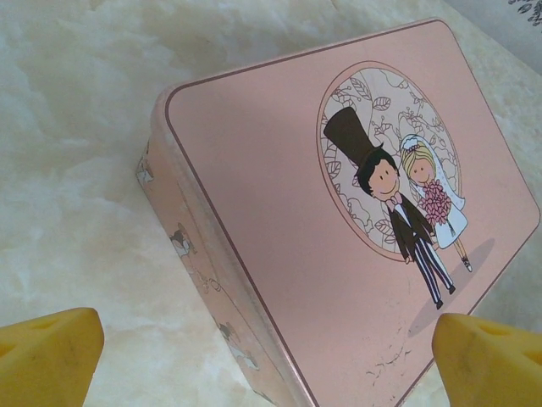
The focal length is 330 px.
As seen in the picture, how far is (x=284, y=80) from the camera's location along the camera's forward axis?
0.17 meters

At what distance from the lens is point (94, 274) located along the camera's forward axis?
0.606 ft

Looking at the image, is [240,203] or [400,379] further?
[400,379]

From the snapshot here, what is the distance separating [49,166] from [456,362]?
8.15 inches

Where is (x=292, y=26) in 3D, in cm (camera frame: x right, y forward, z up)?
(2.4, 29.4, 15.9)

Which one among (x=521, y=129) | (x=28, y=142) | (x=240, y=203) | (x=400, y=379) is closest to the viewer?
(x=240, y=203)

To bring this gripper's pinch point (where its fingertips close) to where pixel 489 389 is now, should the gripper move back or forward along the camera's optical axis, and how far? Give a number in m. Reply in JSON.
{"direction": "back", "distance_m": 0.021}

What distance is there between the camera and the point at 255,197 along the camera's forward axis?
0.14 meters

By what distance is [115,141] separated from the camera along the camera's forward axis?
0.671ft

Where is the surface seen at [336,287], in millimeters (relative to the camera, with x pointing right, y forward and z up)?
(33, 154, -38)

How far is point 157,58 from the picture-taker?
0.748 ft

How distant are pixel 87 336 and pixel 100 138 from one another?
5.74 inches

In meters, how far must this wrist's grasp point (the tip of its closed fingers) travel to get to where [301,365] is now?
0.06

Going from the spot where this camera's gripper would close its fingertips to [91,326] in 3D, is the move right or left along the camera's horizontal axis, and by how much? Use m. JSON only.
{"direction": "left", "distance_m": 0.048}

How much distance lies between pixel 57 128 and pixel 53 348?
6.20 inches

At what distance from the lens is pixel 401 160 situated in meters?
0.19

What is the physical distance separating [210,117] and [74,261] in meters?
0.11

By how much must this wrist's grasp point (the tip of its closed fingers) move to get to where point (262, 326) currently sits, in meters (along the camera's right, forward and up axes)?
(-0.002, 0.043, -0.015)

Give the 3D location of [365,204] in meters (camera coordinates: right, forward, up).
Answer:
(0.052, 0.173, 0.001)

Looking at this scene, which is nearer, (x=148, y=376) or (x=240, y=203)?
(x=240, y=203)

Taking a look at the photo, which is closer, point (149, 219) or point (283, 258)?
point (283, 258)

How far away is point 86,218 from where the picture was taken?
7.42 inches

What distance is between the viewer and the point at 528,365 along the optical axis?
64mm

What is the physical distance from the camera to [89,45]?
0.21 m

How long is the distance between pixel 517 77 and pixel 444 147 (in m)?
0.40

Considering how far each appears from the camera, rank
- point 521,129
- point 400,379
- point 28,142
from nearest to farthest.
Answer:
point 400,379 < point 28,142 < point 521,129
